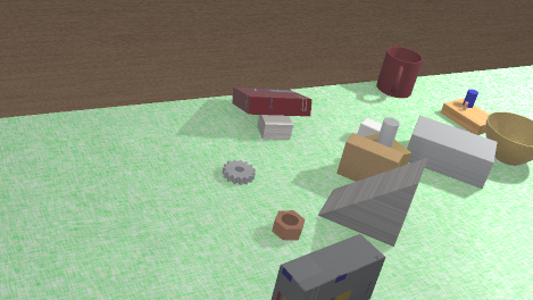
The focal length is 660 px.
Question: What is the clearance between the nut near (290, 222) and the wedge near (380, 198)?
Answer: around 4.5 cm

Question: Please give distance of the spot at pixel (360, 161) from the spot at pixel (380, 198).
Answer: around 13.2 cm

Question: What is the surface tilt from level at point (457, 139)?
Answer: around 0°

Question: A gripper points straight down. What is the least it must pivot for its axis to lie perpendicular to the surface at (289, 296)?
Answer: around 90°

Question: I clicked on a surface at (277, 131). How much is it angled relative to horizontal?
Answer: around 89°

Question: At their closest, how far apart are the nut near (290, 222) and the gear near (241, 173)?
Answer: around 8.8 cm

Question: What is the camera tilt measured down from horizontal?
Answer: around 33°

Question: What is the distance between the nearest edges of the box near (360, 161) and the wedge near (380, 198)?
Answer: around 3.9 cm

